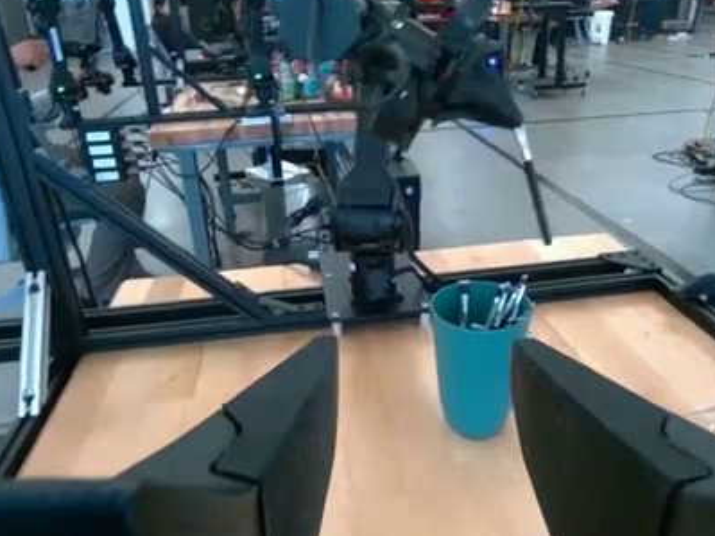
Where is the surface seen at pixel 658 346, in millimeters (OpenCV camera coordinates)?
(332, 87, 629)

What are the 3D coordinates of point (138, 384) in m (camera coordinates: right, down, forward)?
(-0.231, 0.123, 0.626)

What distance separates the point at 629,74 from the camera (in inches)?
238.15

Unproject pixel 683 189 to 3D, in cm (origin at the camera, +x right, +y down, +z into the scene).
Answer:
(204.3, -49.3, 355.6)

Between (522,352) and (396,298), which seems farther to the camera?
(396,298)

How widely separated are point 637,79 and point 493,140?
90.97 inches

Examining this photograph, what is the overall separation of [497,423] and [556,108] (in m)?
5.568

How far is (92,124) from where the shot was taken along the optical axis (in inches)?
74.09

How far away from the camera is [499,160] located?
432.5 centimetres

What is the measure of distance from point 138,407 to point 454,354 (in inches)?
12.77

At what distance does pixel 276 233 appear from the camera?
2.902m

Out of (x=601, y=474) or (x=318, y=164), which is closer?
(x=601, y=474)

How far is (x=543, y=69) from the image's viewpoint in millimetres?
5959

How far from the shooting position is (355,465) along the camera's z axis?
0.500m

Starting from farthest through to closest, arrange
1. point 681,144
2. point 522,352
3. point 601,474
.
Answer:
point 681,144 → point 522,352 → point 601,474

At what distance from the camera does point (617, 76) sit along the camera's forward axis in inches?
239.82

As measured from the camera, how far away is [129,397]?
23.91 inches

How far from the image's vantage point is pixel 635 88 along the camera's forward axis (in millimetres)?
5686

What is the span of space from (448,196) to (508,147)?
116.2cm

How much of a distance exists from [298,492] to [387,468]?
443mm

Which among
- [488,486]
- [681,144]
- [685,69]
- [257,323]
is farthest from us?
[685,69]
